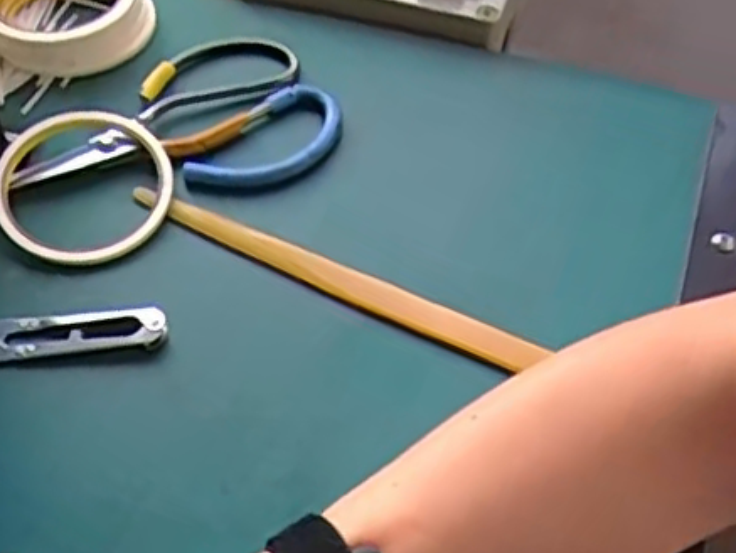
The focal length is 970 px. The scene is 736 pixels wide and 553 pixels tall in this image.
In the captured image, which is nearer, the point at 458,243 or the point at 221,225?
the point at 221,225

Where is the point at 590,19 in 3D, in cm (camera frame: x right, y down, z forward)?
(27.8, -32.3, 124.1)

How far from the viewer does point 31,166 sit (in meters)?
0.501

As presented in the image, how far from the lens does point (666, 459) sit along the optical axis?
0.307m

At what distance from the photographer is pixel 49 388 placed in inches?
17.13

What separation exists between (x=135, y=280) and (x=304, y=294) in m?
0.082

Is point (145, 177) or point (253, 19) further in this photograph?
point (253, 19)

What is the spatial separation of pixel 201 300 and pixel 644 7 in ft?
2.947

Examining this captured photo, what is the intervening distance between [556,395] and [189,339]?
0.193 meters

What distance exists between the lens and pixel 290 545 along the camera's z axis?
1.020ft

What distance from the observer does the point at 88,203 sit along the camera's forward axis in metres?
0.499

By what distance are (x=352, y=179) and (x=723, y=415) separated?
27.2 centimetres

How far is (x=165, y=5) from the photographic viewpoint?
579 mm

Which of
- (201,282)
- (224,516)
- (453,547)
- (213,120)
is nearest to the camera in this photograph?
(453,547)

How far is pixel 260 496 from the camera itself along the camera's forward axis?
398 mm

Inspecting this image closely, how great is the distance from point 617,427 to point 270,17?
0.366 m

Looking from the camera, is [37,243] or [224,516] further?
[37,243]

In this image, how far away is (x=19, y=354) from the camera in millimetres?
431

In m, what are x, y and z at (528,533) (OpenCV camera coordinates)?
(0.050, 0.081, 0.308)

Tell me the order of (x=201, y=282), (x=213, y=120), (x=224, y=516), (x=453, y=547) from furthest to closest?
(x=213, y=120) → (x=201, y=282) → (x=224, y=516) → (x=453, y=547)

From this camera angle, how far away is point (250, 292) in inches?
18.28

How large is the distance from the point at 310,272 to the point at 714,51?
0.809 m

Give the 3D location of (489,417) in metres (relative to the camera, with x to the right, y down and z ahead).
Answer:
(0.040, 0.047, 0.325)
